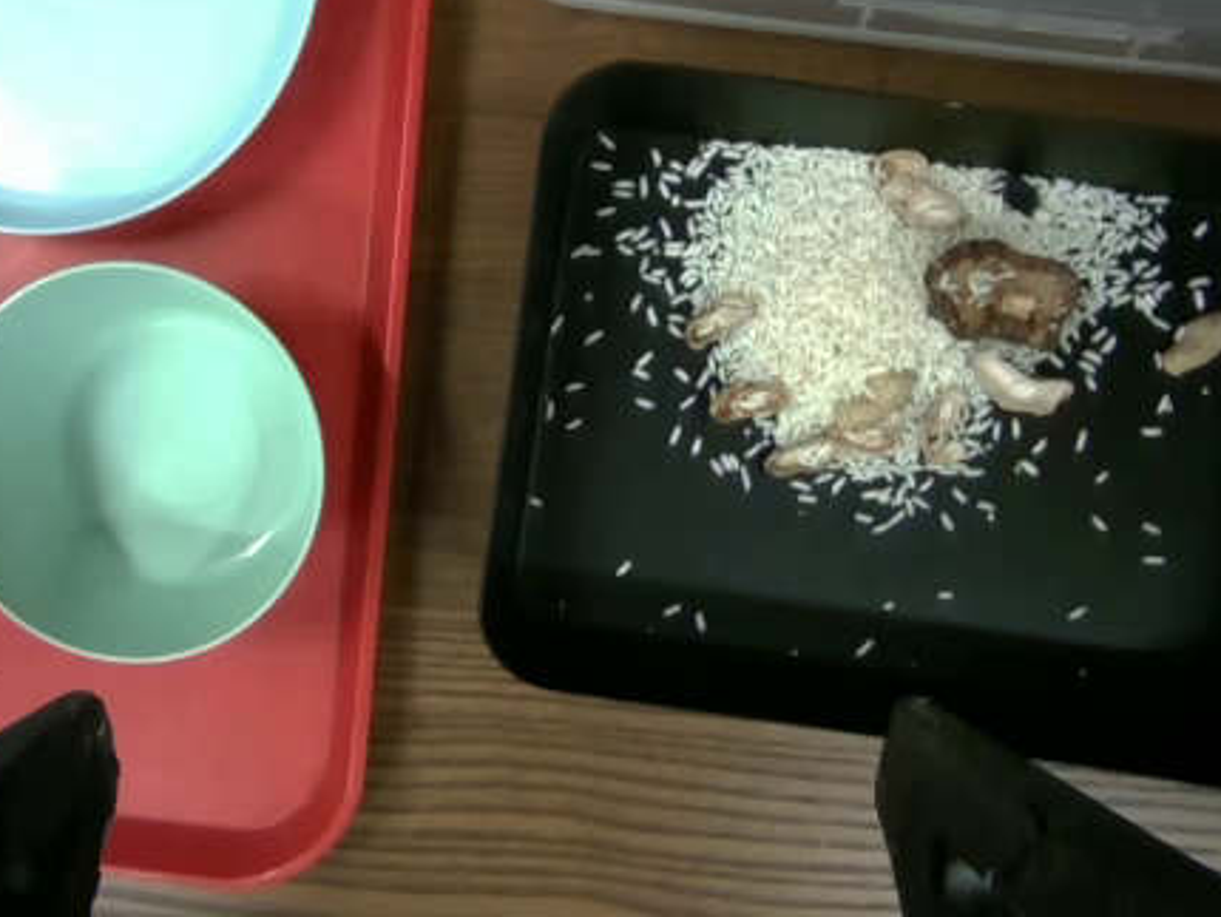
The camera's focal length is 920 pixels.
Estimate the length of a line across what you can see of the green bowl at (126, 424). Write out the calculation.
Actual size ~ 12.0 cm
Edges: (129, 265), (129, 660)
Size in pixels = 660 - 265 = 395 px
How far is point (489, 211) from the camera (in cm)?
30.5
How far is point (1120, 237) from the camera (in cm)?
29.1
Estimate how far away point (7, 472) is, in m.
0.29
